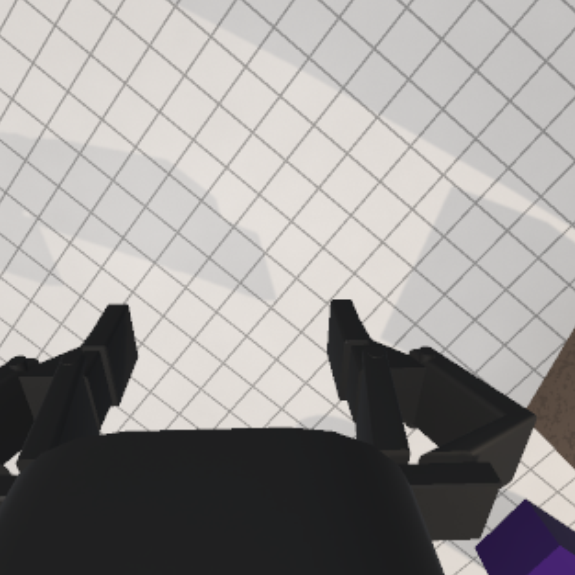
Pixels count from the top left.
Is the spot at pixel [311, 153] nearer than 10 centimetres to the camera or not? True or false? false
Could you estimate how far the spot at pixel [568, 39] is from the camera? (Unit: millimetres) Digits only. 155
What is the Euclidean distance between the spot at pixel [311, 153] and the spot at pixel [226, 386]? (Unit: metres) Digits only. 0.110
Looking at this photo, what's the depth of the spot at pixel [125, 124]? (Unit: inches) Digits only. 6.4
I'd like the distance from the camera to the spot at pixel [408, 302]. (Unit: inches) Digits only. 7.1
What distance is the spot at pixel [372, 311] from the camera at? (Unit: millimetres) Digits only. 181
